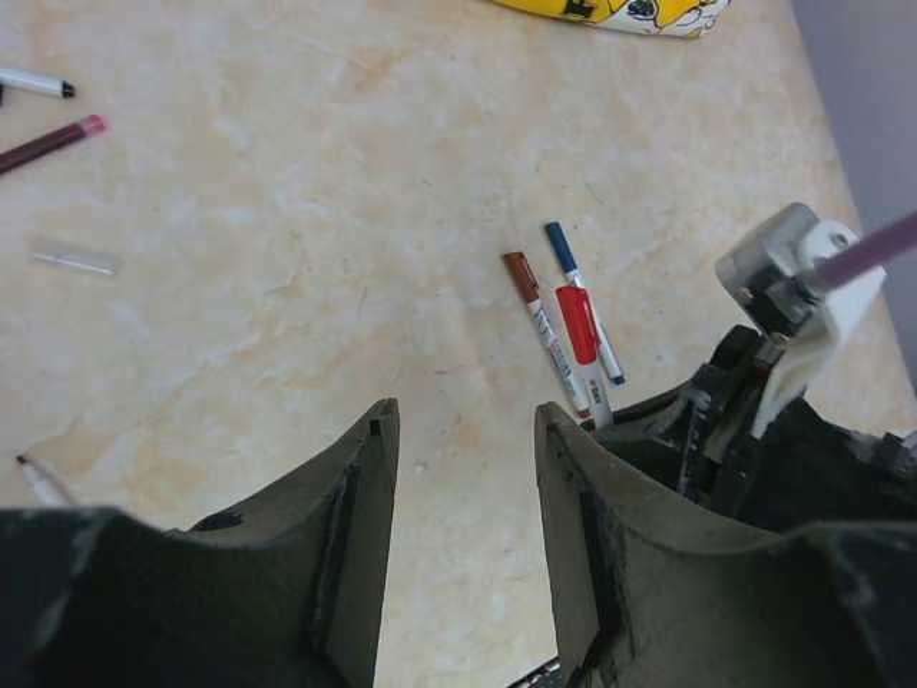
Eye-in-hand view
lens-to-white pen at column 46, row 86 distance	12.3 in
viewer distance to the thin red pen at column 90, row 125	12.6 in
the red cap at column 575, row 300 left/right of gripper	right
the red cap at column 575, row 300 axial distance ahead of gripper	4.4 in
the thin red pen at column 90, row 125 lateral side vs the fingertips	left
